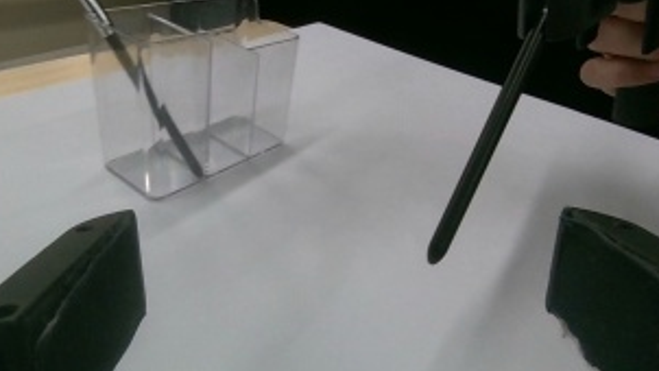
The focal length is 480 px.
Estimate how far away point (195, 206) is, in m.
0.300
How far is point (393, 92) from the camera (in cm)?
49.7
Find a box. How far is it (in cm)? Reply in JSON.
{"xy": [197, 92], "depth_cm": 27.9}
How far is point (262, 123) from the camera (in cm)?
34.3
